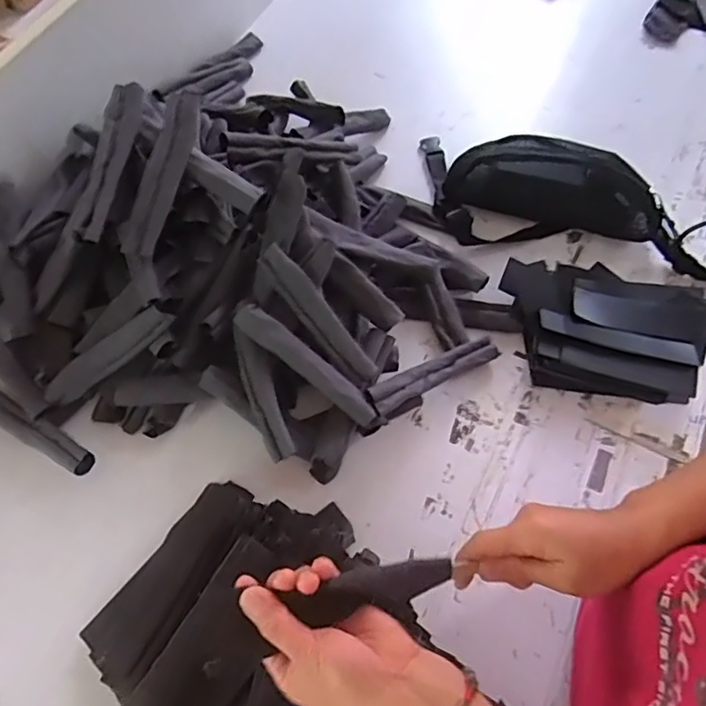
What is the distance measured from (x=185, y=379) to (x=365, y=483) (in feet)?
0.795

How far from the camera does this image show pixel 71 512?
663mm

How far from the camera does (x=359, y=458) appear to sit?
2.237 feet

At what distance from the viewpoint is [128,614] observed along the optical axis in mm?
586

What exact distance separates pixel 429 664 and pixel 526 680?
27.6 centimetres

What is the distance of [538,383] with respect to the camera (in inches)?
28.94

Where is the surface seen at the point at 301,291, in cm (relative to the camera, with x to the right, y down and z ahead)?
(-5.9, -7.1, 65.3)

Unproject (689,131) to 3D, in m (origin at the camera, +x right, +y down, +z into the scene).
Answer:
(0.544, -0.361, 0.949)

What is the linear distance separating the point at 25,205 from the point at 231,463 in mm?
408

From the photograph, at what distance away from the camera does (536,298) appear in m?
0.761

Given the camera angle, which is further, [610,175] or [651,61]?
[651,61]

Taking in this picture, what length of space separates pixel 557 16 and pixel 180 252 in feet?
3.083

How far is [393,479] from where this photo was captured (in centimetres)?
68.2

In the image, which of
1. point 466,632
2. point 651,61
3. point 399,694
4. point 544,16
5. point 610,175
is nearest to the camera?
point 399,694

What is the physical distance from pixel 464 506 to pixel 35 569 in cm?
48.8

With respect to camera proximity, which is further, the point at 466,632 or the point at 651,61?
the point at 651,61

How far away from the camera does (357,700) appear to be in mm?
372

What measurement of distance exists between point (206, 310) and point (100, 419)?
0.184 meters

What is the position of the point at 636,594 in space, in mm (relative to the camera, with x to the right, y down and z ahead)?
(195, 166, 423)

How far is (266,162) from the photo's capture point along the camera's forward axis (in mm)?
704

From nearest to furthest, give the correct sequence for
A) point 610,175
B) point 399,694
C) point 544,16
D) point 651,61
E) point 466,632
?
point 399,694
point 466,632
point 610,175
point 651,61
point 544,16

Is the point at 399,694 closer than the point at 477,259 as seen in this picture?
Yes

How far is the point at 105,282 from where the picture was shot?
684mm
